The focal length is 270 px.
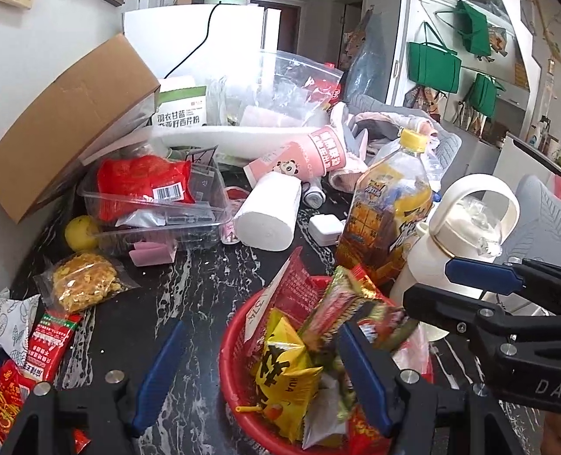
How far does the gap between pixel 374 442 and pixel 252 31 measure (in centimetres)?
98.4

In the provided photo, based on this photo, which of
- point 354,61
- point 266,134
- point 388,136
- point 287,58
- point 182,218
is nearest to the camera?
point 182,218

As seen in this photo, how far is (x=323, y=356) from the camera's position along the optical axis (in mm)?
144

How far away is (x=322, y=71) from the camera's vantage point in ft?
1.50

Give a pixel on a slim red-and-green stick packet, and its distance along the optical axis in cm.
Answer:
(51, 342), 18.5 cm

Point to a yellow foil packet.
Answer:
(287,377)

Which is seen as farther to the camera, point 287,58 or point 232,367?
point 287,58

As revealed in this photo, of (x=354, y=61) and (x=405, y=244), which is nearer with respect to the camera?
(x=405, y=244)

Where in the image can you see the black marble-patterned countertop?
(191, 289)

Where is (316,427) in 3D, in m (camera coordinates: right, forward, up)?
(0.027, 0.143, -0.133)

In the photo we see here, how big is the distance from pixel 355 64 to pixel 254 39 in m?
1.43

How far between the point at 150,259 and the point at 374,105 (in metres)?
0.76

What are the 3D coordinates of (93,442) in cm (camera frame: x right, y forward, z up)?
(-4.6, 3.8, -5.3)

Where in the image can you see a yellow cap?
[413,140]

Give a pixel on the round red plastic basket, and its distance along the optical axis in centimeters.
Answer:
(235, 377), 16.8 centimeters

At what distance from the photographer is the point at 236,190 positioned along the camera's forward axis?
47.8cm

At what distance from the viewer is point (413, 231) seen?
276mm

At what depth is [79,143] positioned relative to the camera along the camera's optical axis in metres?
0.21

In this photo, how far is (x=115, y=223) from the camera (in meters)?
0.31

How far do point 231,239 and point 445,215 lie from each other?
270 mm

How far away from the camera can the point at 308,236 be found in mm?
412

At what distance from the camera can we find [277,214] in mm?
346
